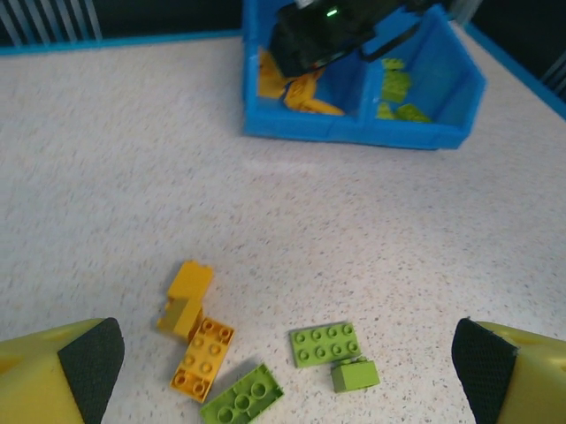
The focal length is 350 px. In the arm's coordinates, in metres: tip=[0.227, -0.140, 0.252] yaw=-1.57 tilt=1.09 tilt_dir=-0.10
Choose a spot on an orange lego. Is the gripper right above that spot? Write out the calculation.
Orange lego: pixel (197, 370)
Going straight down, the gripper lands at: (235, 409)
Gap right in the image ≈ -0.034 m
Gap up in the image ≈ 0.027 m
Image right, in the arm's axes = (cos(yaw), sin(yaw)) = (cos(-1.57), sin(-1.57)) = (0.001, -1.000)
Image up, in the arm's axes = (-sin(yaw), cos(yaw)) = (1.000, 0.001)
Move = gap right × image right + gap up × image up = -0.034 × (0.001, -1.000) + 0.027 × (1.000, 0.001) = (0.027, 0.034) m
Target = tip + move = (0.227, -0.140) + (0.027, 0.034) = (0.254, -0.106) m
Length of the move = √(0.027² + 0.034²) = 0.043 m
Lined up (within 0.02 m)? 0.043 ≥ 0.02, so no
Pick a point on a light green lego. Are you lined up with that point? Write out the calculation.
Light green lego: pixel (356, 374)
Going straight down, the gripper lands at: (235, 409)
Gap right in the image ≈ 0.100 m
Gap up in the image ≈ 0.027 m
Image right, in the arm's axes = (cos(yaw), sin(yaw)) = (cos(-1.57), sin(-1.57)) = (0.001, -1.000)
Image up, in the arm's axes = (-sin(yaw), cos(yaw)) = (1.000, 0.001)
Move = gap right × image right + gap up × image up = 0.100 × (0.001, -1.000) + 0.027 × (1.000, 0.001) = (0.027, -0.100) m
Target = tip + move = (0.227, -0.140) + (0.027, -0.100) = (0.254, -0.240) m
Length of the move = √(0.027² + (-0.100)²) = 0.104 m
Lined up (within 0.02 m)? 0.104 ≥ 0.02, so no
